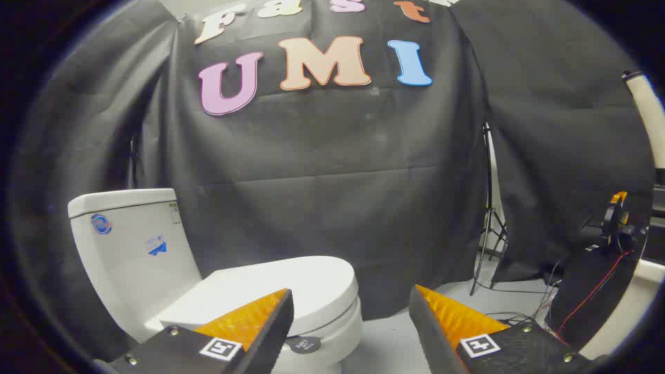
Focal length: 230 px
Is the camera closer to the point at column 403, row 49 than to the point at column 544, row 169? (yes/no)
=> No
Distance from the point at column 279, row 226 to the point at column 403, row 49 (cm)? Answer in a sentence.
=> The actual distance between the point at column 403, row 49 and the point at column 279, row 226 is close to 104.2 cm.
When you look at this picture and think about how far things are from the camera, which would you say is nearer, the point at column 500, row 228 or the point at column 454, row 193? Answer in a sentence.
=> Of the two, the point at column 500, row 228 and the point at column 454, row 193, the one nearest the camera is the point at column 454, row 193.
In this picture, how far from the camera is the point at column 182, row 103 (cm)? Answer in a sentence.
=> The distance between the lens and the point at column 182, row 103 is 84.5 cm.
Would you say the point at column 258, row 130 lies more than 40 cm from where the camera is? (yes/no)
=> Yes
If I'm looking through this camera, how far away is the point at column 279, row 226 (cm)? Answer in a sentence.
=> The depth of the point at column 279, row 226 is 85.9 cm.
